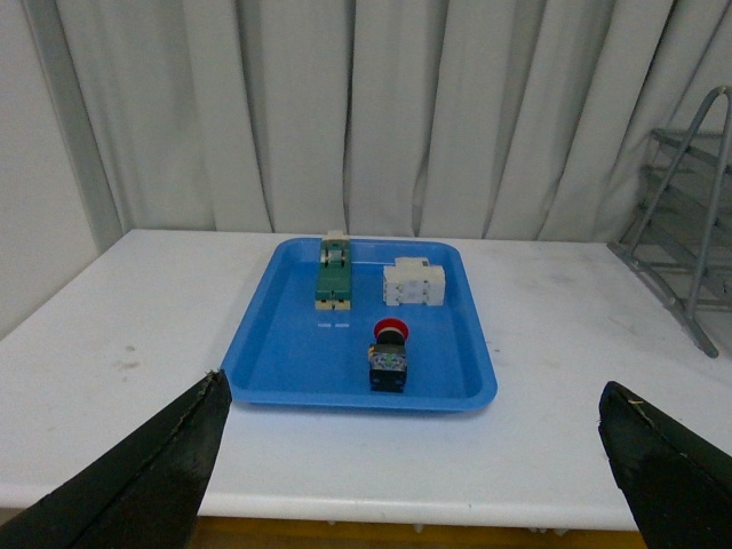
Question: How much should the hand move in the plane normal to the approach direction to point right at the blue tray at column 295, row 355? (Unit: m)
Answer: left: 0.085, down: 0.253

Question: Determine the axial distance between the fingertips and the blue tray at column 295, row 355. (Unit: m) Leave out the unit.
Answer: 0.319

